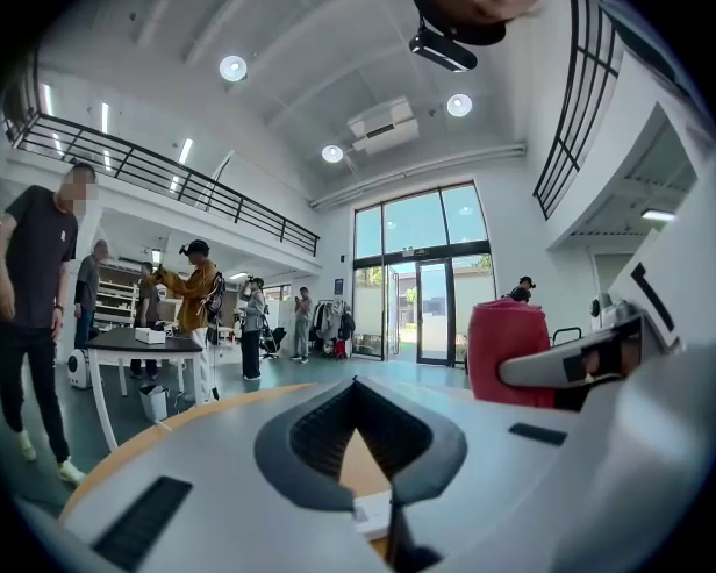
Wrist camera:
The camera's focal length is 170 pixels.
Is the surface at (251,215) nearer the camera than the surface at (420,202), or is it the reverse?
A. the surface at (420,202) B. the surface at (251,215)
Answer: B
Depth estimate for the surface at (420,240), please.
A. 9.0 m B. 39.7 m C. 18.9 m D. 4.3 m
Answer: D
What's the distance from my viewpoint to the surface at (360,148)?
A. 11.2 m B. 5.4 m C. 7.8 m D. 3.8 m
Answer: D
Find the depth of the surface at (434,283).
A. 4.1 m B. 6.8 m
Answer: A
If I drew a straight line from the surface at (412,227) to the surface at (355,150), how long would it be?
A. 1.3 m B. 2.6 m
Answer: B
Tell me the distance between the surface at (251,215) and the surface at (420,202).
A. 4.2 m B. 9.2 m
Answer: A
